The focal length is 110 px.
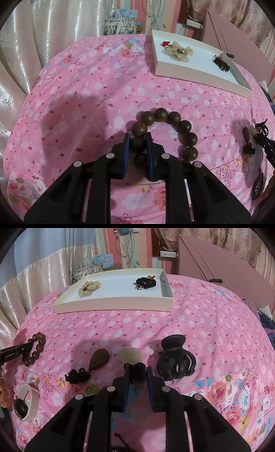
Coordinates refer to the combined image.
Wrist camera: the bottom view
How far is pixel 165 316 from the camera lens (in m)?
0.204

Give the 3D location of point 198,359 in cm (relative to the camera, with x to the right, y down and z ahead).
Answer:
(9.2, 2.7, 13.9)

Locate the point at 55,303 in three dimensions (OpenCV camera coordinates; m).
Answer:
(-0.253, -0.117, 0.237)

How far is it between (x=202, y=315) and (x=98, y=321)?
225mm

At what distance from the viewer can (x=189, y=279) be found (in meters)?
0.330

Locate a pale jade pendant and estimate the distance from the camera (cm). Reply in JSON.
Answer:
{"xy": [129, 355], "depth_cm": 14.9}

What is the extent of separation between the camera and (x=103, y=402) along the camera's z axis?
0.192ft

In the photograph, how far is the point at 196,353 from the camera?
14.6cm

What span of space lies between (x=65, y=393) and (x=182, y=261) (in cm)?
105.3

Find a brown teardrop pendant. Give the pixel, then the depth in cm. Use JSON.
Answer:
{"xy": [98, 359], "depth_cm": 14.5}

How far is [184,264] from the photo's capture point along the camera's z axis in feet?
2.211

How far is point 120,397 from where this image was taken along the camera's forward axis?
6.7 centimetres

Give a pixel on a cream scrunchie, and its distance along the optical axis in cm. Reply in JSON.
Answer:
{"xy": [89, 288], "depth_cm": 28.6}

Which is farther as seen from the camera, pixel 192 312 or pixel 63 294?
pixel 63 294

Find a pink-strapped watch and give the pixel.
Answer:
(26, 402)

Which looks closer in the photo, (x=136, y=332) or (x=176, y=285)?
(x=136, y=332)

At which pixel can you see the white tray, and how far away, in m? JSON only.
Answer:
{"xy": [111, 307], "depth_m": 0.221}

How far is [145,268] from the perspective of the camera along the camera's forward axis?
13.19 inches

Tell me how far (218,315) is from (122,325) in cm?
22.1

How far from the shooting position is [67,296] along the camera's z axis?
0.287m

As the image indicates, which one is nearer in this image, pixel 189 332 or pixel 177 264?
pixel 189 332

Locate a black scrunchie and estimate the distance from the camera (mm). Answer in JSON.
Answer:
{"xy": [146, 282], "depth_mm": 280}

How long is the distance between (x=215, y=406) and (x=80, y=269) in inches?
34.88
